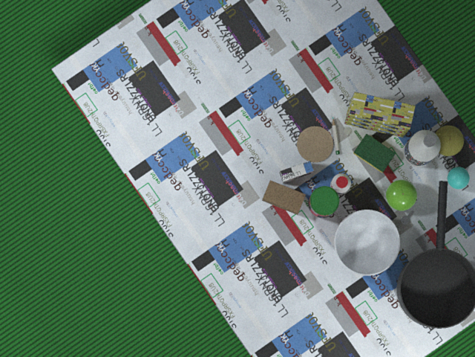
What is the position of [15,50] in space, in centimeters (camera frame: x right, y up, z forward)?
(-64.2, 36.9, 554.9)

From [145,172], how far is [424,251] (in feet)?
2.43

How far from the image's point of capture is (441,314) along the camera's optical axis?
15.980 feet

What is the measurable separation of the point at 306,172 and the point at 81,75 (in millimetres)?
634

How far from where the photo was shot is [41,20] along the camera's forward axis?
5557mm

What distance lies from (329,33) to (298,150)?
0.31 meters

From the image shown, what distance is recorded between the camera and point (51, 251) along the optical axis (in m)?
5.50

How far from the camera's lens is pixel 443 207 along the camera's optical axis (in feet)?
15.63

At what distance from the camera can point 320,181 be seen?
4.90 metres

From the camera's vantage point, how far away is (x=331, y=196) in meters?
4.79

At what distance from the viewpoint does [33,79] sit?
5.54 m

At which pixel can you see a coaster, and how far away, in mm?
[315,144], 4906 mm

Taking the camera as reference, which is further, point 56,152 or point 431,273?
point 56,152

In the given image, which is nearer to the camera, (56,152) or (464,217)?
(464,217)

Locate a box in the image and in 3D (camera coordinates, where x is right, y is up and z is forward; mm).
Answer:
[379,114], at (348, 156, 4696)

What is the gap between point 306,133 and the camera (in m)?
4.91

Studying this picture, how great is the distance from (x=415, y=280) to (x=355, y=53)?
601 millimetres

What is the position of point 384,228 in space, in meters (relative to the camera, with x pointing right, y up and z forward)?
(0.375, -0.127, 4.871)
